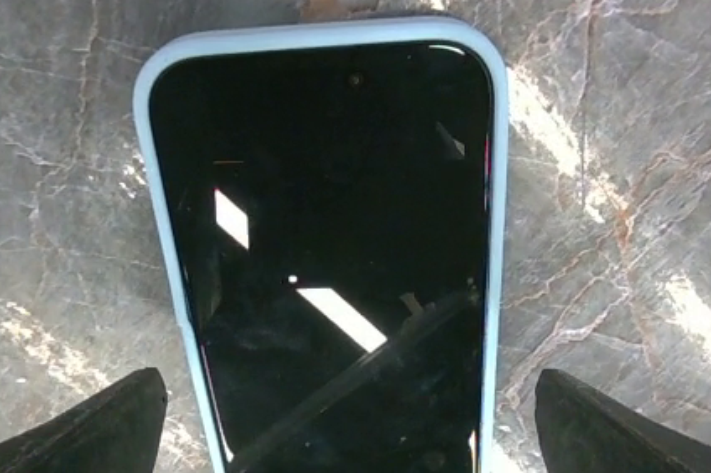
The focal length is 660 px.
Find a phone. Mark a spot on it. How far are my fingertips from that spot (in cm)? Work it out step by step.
Where the fingertips would meet: at (348, 381), depth ~ 14.9 cm
Phone: at (324, 158), depth ~ 13.6 cm
Forward = object depth - fingertip depth = 13.6 - 14.9 = -1.3 cm
Right of the fingertips ~ -0.5 cm
Down from the fingertips ~ -4.8 cm
Total distance = sqrt(forward**2 + right**2 + down**2) = sqrt((-1.3)**2 + (-0.5)**2 + (-4.8)**2) = 5.0 cm
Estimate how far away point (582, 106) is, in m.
0.145
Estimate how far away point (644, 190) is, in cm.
15.5
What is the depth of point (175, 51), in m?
0.125
